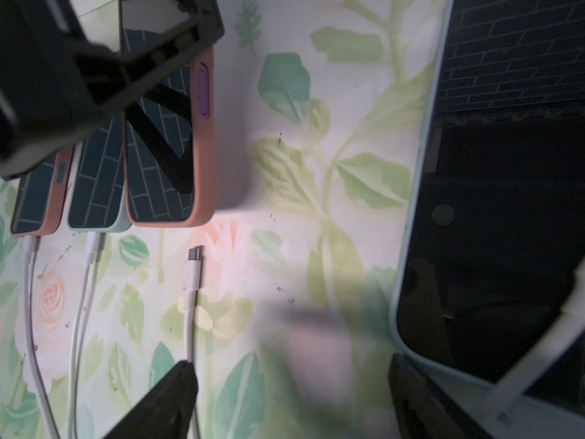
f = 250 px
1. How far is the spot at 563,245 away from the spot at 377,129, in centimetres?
7.8 centimetres or so.
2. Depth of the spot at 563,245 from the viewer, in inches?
It's 3.2 inches away.
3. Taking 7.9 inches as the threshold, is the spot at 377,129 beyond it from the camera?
no
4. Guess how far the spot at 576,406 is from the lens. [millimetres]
Estimated at 75 millimetres.
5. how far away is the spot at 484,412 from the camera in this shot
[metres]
Roughly 0.084 metres.
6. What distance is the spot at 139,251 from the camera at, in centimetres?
The depth is 17.1 centimetres.
